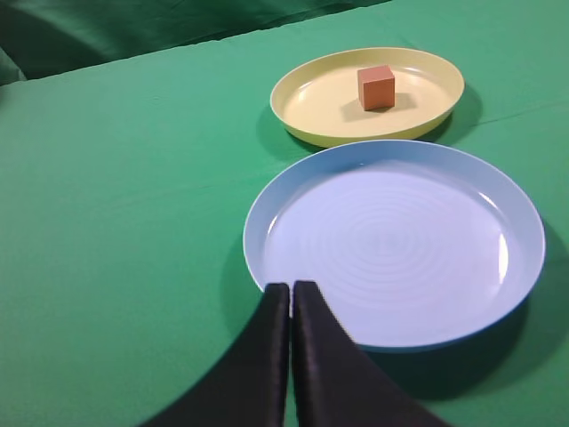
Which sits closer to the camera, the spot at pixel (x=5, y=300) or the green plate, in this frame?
I don't see any green plate in this image.
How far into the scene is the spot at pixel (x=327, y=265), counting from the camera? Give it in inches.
about 12.1 inches
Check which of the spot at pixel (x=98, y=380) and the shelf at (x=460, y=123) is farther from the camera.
I can't find the shelf in this picture.
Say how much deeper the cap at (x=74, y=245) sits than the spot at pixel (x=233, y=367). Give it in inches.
No cap in view, so I can't say.
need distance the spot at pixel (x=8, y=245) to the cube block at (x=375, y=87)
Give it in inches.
about 14.7 inches
